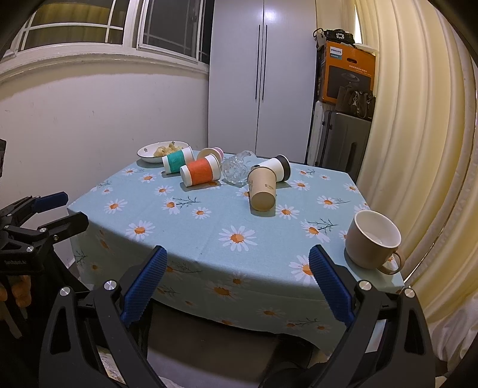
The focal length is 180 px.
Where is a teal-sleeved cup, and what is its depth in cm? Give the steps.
Position in the image: (183, 156)
Edge pixels: (164, 166), (193, 155)
Span in pixels = √((193 − 164)² + (166 − 155)²) = 31 px
True span ≈ 9.0 cm
Distance = focal length × true span / span in pixels = 180 × 9.0 / 31 = 52.3 cm
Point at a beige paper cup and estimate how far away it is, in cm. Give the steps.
Position in the image: (261, 179)
Edge pixels: (249, 189), (275, 189)
Span in pixels = 275 − 249 = 26 px
True span ≈ 5.5 cm
Distance = focal length × true span / span in pixels = 180 × 5.5 / 26 = 38.1 cm
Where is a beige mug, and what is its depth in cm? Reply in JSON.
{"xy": [375, 231], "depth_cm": 26.2}
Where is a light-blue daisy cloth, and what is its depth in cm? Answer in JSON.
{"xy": [238, 263], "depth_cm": 26.8}
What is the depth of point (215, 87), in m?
1.556
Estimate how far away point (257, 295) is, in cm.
26.6
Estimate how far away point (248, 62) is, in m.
1.361
